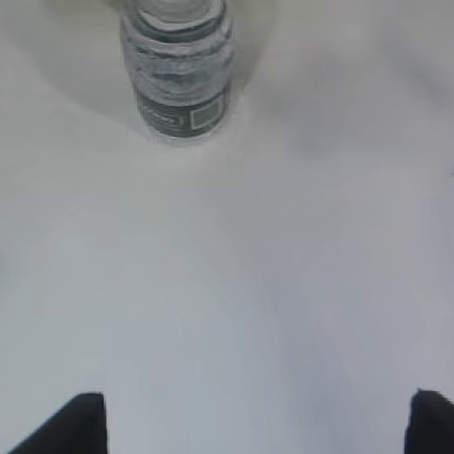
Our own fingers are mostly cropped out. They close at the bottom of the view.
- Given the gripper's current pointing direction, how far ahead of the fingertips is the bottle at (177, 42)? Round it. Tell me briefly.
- About 19 centimetres.
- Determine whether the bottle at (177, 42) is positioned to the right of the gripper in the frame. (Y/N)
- N
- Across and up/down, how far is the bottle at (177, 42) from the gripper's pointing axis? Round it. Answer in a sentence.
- Move the gripper 3 centimetres left and 7 centimetres up.
